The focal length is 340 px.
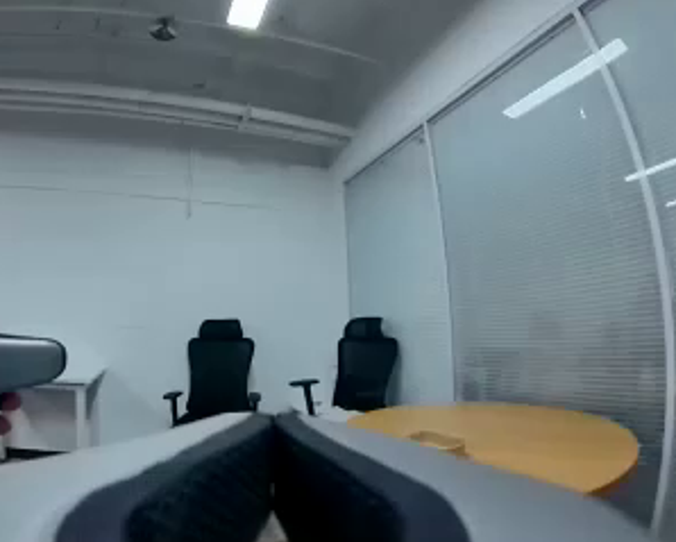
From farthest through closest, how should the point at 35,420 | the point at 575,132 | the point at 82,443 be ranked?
the point at 35,420
the point at 82,443
the point at 575,132

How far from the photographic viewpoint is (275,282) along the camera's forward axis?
9.479 feet

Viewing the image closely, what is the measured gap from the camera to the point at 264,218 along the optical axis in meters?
2.947

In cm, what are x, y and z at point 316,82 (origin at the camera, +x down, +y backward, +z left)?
(-186.0, -310.3, 16.9)

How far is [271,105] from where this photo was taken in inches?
117.62

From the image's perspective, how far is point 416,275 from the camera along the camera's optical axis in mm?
2262

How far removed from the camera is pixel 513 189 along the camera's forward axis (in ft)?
5.316

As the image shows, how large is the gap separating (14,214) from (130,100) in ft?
4.490

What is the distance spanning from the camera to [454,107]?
1.928 metres

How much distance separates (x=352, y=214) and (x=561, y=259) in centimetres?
185.2

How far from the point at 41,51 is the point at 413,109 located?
3276mm

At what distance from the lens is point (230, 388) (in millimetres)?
2412

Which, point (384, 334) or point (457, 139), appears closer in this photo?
point (457, 139)

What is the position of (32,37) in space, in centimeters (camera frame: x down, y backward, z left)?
(-202.0, -183.3, 255.9)

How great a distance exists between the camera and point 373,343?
2447 millimetres

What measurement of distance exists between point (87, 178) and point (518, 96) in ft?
10.216

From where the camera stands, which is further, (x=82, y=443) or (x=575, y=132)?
(x=82, y=443)

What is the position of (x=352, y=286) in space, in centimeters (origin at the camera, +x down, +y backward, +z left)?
(13.6, -294.5, -12.7)

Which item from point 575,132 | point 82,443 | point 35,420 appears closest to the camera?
point 575,132

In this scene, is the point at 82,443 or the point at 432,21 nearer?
the point at 82,443

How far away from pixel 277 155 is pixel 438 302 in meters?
2.047

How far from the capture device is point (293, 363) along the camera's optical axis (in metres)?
2.840

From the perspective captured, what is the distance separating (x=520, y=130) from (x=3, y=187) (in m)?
3.701
